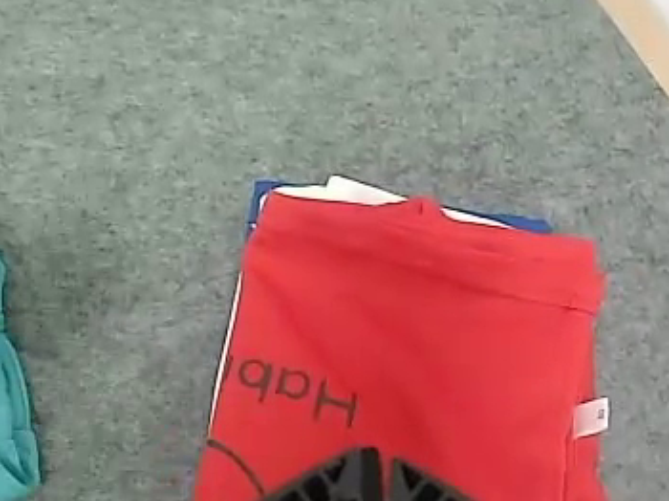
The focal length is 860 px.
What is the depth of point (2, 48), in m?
0.42
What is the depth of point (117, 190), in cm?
40.1
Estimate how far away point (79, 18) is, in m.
0.44
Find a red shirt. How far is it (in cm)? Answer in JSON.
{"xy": [408, 354], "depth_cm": 35.1}
